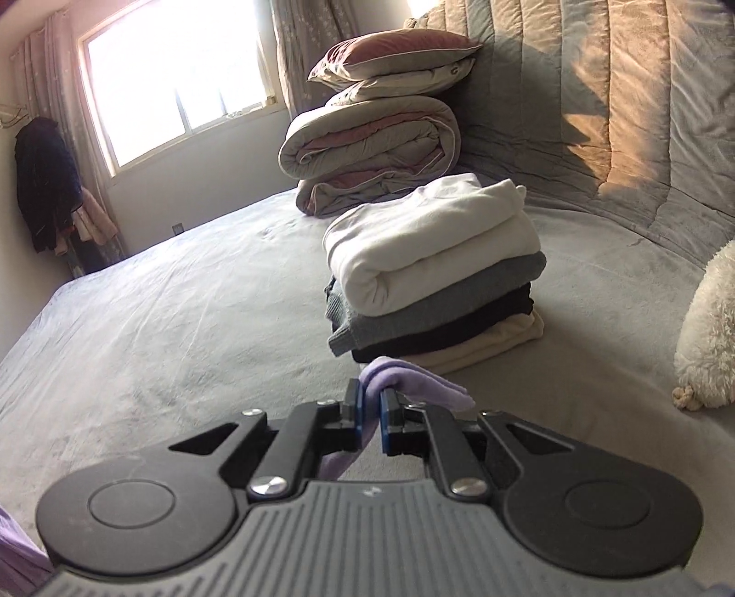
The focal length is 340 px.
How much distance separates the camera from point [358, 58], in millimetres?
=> About 719 millimetres
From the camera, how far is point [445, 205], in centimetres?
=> About 27.0 centimetres
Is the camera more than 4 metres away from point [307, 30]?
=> Nope
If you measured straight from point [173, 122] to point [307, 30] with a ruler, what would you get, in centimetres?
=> About 119.2 centimetres
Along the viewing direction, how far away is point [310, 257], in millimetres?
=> About 678 millimetres
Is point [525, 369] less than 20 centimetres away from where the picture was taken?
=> Nope
